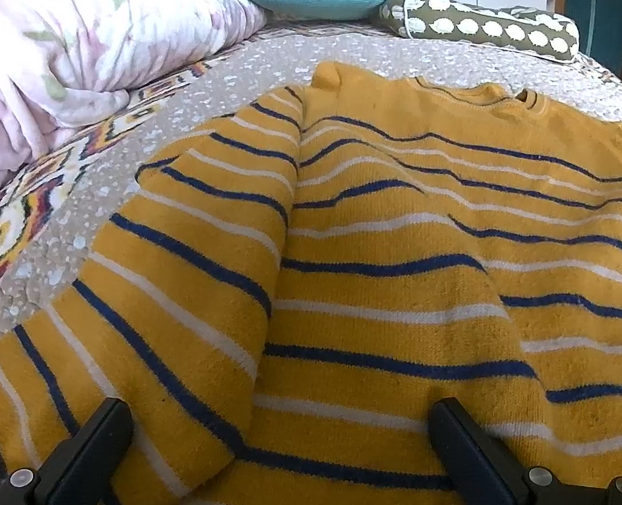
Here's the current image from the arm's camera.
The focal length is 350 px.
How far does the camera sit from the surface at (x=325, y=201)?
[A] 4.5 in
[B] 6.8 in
B
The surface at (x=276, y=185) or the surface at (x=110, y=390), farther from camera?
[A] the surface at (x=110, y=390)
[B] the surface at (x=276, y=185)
B
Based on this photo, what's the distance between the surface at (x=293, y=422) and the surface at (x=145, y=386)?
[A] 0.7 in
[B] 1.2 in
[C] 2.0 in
C
